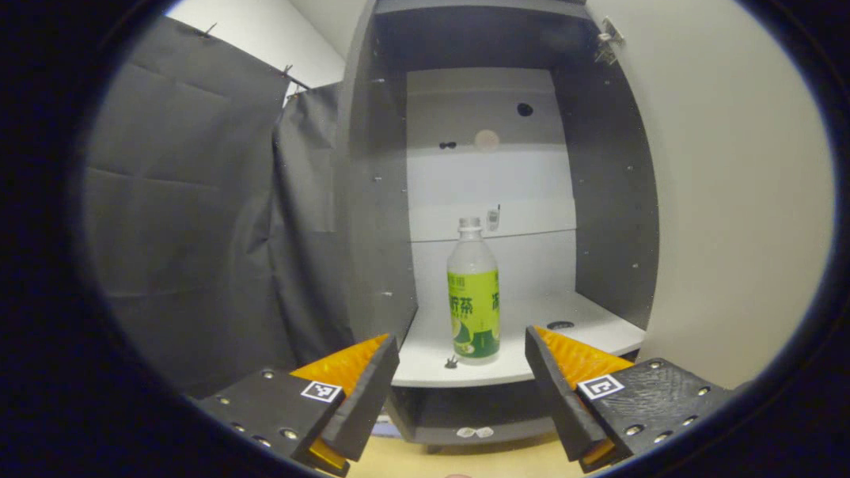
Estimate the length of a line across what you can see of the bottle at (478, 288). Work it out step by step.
Actual span ≈ 5.9 cm
Opposite edges: (448, 291), (499, 287)
Span in the image = √((499 − 448)² + (291 − 287)²) = 51 px
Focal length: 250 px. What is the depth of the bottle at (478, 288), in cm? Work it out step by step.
Depth = focal length × actual span ÷ span in the image = 250 × 5.9 ÷ 51 = 28.9 cm
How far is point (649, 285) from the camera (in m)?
0.246
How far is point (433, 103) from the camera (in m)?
0.536
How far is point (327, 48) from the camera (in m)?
1.706
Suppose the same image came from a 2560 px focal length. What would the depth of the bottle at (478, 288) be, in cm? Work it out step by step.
Depth = focal length × actual span ÷ span in the image = 2560 × 5.9 ÷ 51 = 296.2 cm
